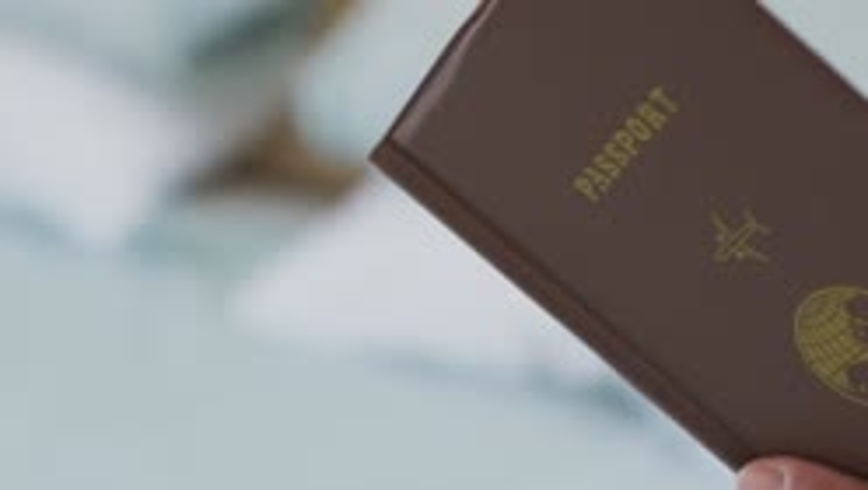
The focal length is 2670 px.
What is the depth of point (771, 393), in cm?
143.2
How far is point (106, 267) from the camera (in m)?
3.159
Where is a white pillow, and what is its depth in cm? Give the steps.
Location: (407, 299)
Edges: (274, 260), (610, 372)
Size in the image = √((610 − 274)² + (372 − 260)²) = 354 px
Physical size ≈ 38.0 cm
Depth = focal length × physical size / size in the image = 2670 × 38.0 / 354 = 286.6 cm
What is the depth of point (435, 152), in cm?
135.7
